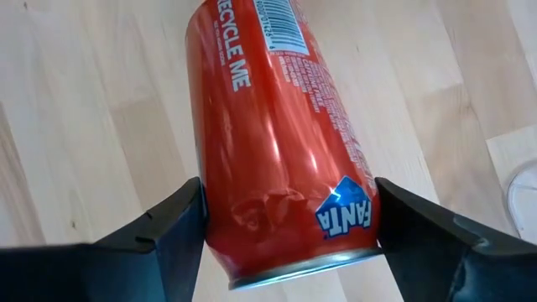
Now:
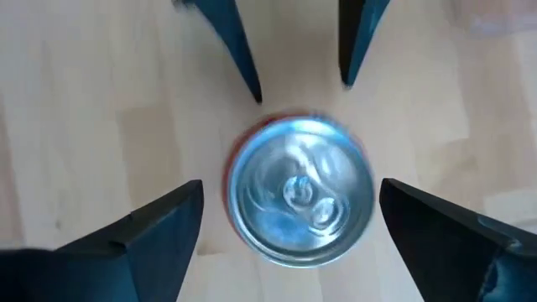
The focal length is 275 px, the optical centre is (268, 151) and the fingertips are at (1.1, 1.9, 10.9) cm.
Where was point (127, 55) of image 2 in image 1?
[113, 57]
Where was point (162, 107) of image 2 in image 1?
[152, 100]
